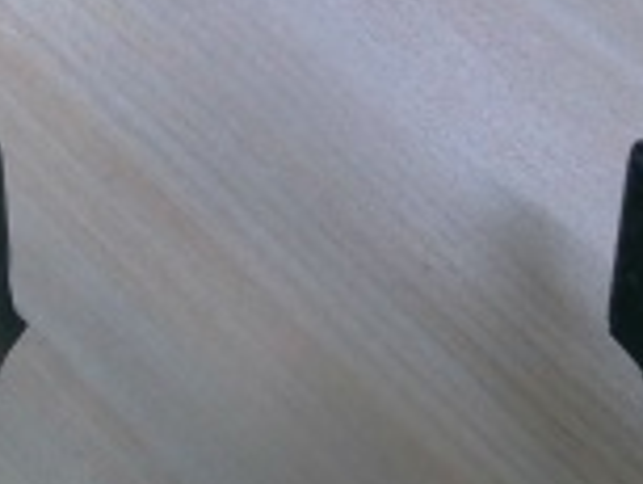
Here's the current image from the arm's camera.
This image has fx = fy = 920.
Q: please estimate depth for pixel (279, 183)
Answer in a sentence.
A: The image puts pixel (279, 183) at a depth of 13.4 centimetres.
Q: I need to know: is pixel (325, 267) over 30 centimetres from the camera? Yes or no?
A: No
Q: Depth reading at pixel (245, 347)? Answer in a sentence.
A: Looking through the camera, pixel (245, 347) is about 13.3 centimetres away.
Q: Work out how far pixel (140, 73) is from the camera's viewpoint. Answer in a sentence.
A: In this image, the depth of pixel (140, 73) is roughly 13.5 centimetres.
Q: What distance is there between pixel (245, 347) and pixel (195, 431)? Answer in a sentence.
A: The Euclidean distance from pixel (245, 347) to pixel (195, 431) measures 1.4 centimetres.
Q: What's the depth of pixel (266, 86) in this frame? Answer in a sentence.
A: Along the camera's viewing axis, pixel (266, 86) is 13.5 centimetres out.
